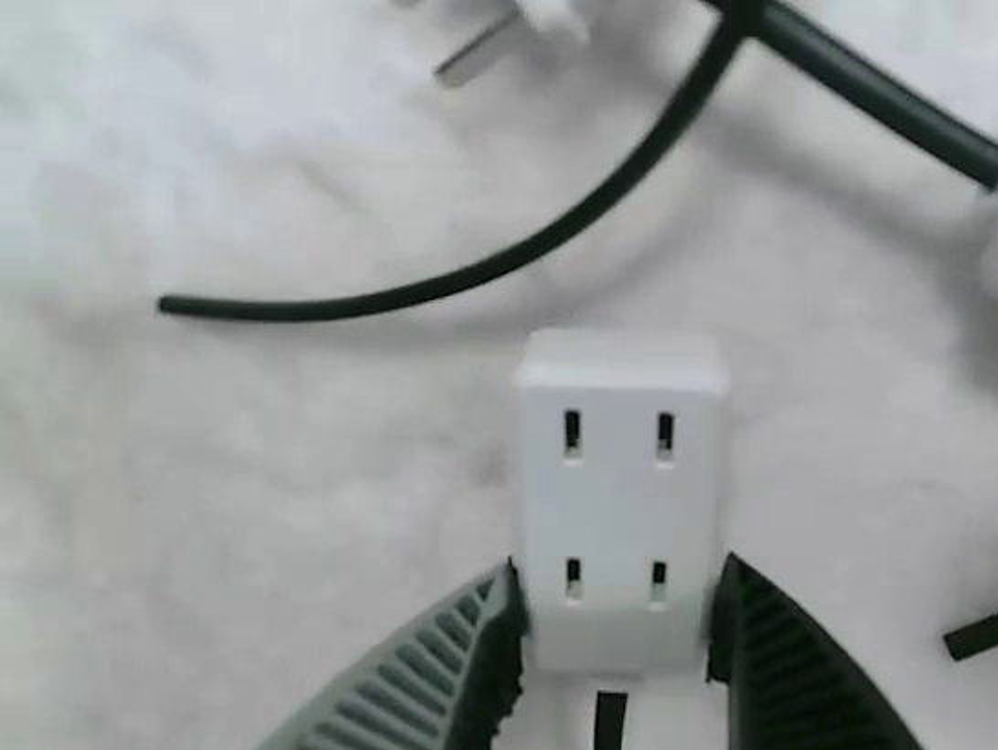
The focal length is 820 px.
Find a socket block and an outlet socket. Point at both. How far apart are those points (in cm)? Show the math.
Socket block: at (618, 494), depth ≈ 10.6 cm
Outlet socket: at (618, 439), depth ≈ 10.3 cm
Offset across the image ≈ 0.7 cm
Depth offset = 10.6 - 10.3 = 0.3 cm
Total distance = √(offset across the image² + depth offset²) = √(0.7² + 0.3²) = 0.8 cm
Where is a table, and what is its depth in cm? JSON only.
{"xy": [222, 549], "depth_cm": 15.0}
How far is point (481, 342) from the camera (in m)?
0.134
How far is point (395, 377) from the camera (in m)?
0.137
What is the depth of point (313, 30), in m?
0.120
